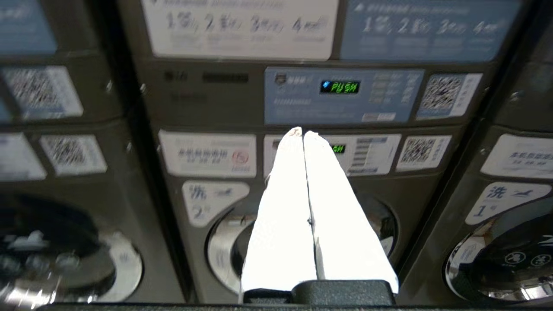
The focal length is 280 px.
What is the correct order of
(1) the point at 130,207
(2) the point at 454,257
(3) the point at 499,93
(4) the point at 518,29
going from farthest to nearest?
(2) the point at 454,257
(1) the point at 130,207
(3) the point at 499,93
(4) the point at 518,29

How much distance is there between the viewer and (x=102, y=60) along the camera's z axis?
0.479 m

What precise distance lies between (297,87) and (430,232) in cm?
61.8

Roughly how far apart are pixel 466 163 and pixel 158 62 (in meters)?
0.691

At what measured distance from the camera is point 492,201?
0.688m

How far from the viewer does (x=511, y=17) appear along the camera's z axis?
45.5 cm

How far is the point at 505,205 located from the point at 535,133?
212 millimetres

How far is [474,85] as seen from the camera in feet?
1.718

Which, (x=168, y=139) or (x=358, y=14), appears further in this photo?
(x=168, y=139)

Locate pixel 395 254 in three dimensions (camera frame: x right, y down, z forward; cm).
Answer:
(36.1, 29.7, 85.8)

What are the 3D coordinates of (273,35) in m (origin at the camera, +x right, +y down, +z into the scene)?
(-0.006, -0.189, 0.436)

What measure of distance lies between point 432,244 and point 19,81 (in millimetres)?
1026

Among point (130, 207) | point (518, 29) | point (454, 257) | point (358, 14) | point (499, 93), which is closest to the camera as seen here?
point (358, 14)

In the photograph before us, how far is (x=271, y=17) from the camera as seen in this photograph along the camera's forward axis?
1.382 ft

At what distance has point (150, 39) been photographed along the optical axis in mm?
438

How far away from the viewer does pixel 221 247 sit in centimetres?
75.4

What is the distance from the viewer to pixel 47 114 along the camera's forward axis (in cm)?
50.2

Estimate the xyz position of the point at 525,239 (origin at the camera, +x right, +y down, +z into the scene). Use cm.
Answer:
(69.0, 22.9, 77.8)

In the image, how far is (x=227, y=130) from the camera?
537 millimetres

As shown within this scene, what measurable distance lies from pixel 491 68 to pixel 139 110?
67.3 cm

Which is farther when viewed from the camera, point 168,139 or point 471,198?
point 471,198

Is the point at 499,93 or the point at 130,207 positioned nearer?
the point at 499,93

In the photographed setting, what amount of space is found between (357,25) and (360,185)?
0.345 meters
